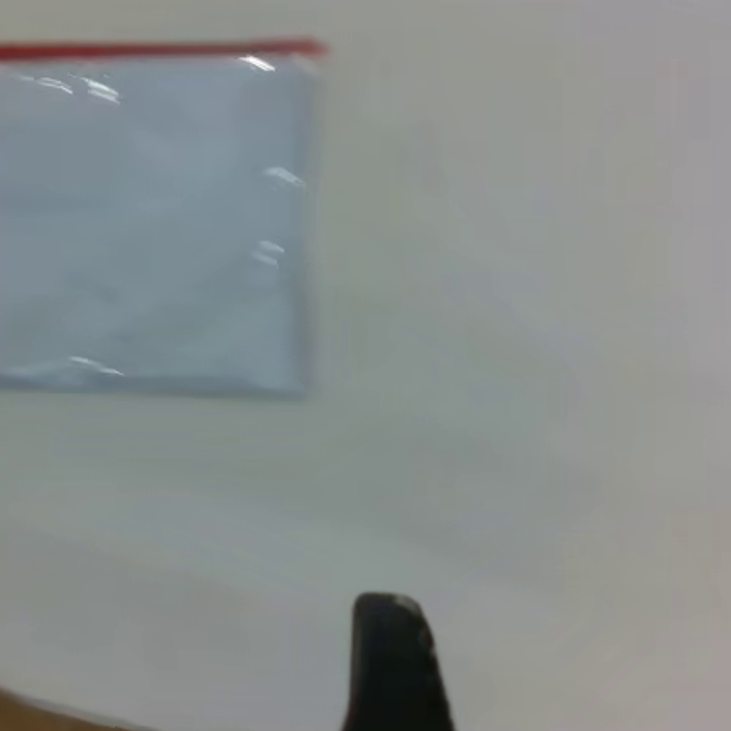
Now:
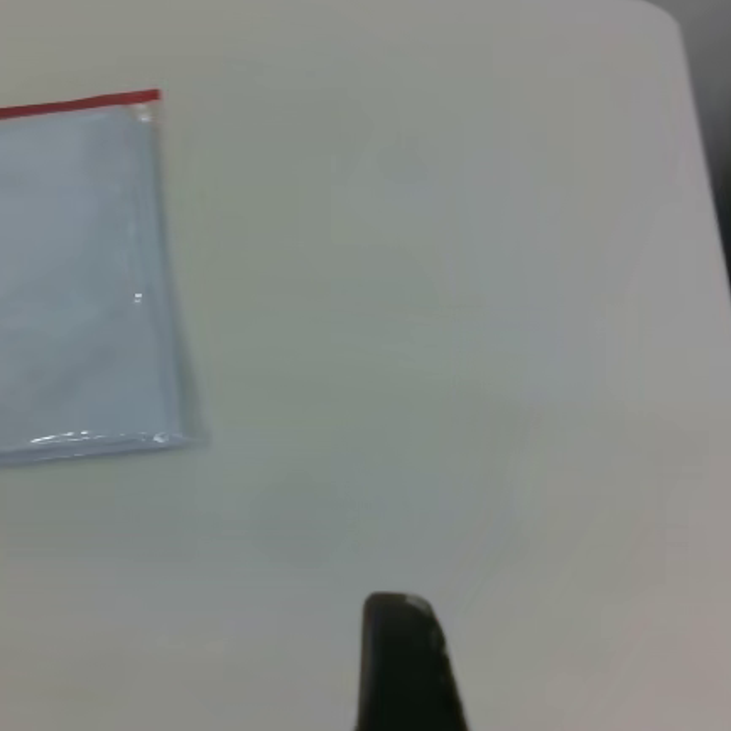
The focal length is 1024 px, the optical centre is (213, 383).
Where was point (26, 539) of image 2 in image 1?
[141, 467]
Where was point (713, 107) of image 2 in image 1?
out of view
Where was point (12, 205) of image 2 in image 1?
[167, 143]
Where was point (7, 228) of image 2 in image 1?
[160, 166]
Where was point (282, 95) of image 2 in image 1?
[447, 65]
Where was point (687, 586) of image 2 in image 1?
out of view
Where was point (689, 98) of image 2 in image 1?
out of view
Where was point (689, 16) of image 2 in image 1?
out of view
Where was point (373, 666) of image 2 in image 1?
on the gripper
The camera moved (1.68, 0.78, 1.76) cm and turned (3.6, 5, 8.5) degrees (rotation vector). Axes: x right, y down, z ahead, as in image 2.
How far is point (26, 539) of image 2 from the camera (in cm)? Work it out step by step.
Match in image 1: (141, 467)
Lens distortion: small
Corrected for the turn = (141, 467) rotated by (-3.6, -5, -8.5) degrees = (68, 550)
Parallax in x = 68 − 26 = 42 px
Pixels from centre = 68 − 213 = -145 px
Depth = (focal length × move right − pixels from centre × move ahead) ÷ parallax = (1024 × 1.68 − (-145) × 1.76) ÷ 42 = (1720.32 − (-255.2)) ÷ 42 = 1975.52 ÷ 42 = 47.0 cm
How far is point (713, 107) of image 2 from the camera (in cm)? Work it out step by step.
Match in image 1: out of view, so can't triangulate
Estimated depth ≈ 73.4 cm
